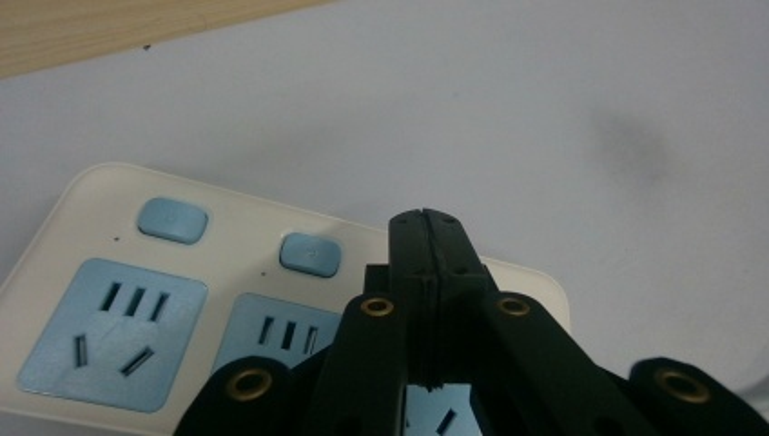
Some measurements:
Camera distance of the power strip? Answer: 11 cm
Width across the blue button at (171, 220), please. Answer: 1 cm
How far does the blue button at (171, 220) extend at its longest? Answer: 2 cm
